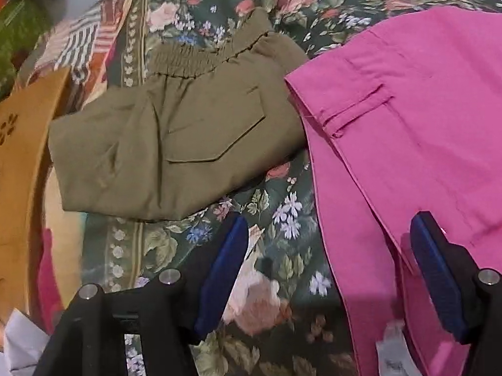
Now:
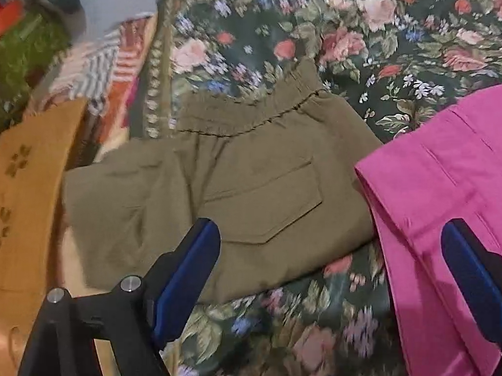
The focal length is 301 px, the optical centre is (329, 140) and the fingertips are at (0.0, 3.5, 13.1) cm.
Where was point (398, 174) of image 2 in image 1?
[318, 80]
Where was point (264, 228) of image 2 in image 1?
[217, 147]
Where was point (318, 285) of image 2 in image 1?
[260, 191]
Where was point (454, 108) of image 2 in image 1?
[371, 28]
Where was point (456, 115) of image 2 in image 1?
[372, 33]
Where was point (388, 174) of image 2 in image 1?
[310, 80]
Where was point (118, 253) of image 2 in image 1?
[93, 180]
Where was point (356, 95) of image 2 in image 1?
[302, 36]
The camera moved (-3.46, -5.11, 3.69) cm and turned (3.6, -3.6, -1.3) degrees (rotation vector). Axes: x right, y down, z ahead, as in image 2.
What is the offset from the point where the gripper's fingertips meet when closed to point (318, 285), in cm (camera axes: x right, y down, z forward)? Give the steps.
In image 1: (260, 191)
Lens distortion: too large to triangulate
Depth ≈ 20.5 cm
Right of the camera ≈ -0.8 cm
Down from the camera ≈ 10.8 cm
Offset = (right, down, depth) − fingertips = (-0.8, 10.8, 20.5) − (0.0, 3.5, 13.1) = (-0.8, 7.3, 7.4) cm
Between the fingers? no
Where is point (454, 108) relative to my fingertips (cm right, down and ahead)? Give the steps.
In image 1: (371, 28)
Lens distortion: too large to triangulate
Depth ≈ 18.7 cm
Right of the camera ≈ 8.3 cm
Down from the camera ≈ -2.1 cm
Offset = (right, down, depth) − fingertips = (8.3, -2.1, 18.7) − (0.0, 3.5, 13.1) = (8.3, -5.6, 5.6) cm
Between the fingers? no
